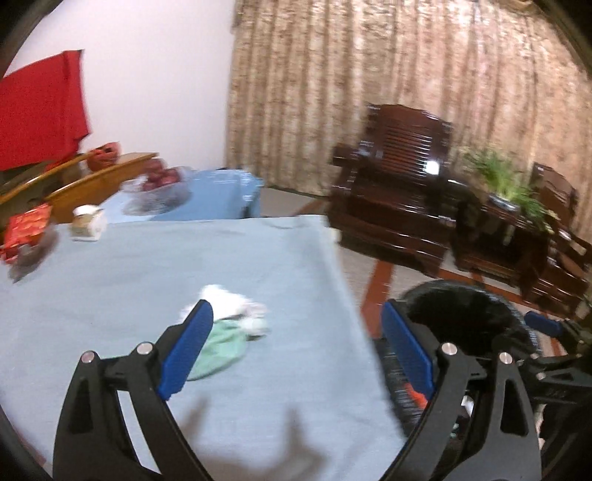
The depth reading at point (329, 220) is 55.6 in.
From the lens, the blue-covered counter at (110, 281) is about 12.9 in away.
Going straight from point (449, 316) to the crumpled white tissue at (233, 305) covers 15.5 in.
